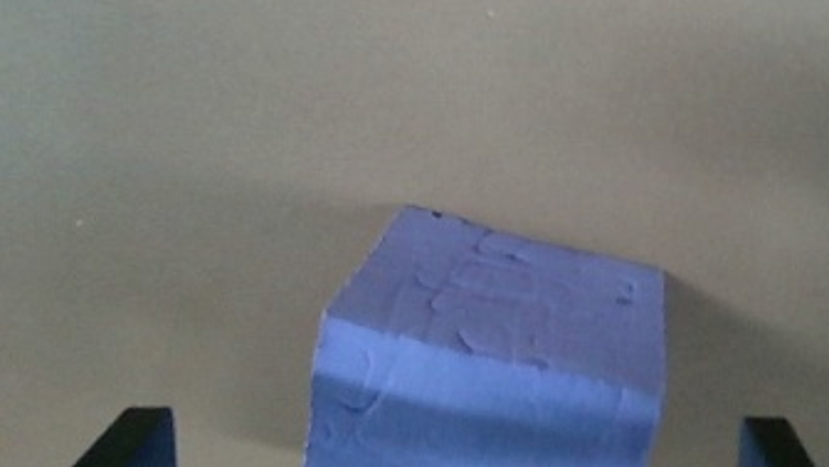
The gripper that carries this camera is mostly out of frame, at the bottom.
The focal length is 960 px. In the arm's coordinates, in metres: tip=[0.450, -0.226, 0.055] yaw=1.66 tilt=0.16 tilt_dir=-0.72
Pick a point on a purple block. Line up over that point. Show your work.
Purple block: at (492, 361)
Going straight down, the gripper lands at: (461, 455)
Offset right in the image ≈ 0.006 m
Offset up in the image ≈ 0.018 m
Image right, in the arm's axes = (cos(yaw), sin(yaw)) = (cos(1.66), sin(1.66)) = (-0.089, 0.996)
Image up, in the arm's axes = (-sin(yaw), cos(yaw)) = (-0.996, -0.089)
Move = offset right * image right + offset up * image up = 0.006 * (-0.089, 0.996) + 0.018 * (-0.996, -0.089) = (-0.018, 0.004) m
New position = tip + move = (0.450, -0.226) + (-0.018, 0.004) = (0.432, -0.222) m
Length of the move = sqrt((-0.018)^2 + 0.004^2) = 0.018 m
Lined up already (within 0.02 m)? 0.018 < 0.02, so yes
